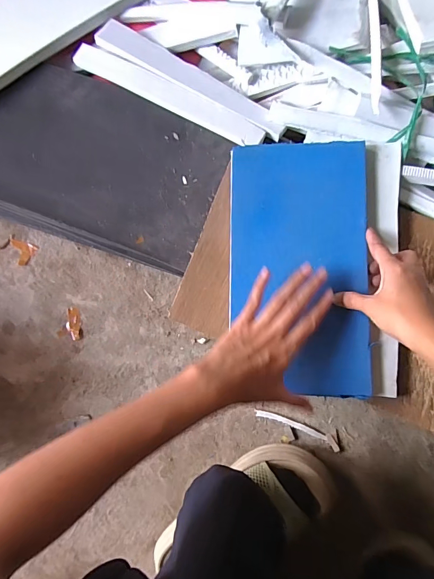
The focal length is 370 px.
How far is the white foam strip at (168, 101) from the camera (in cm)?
49.3
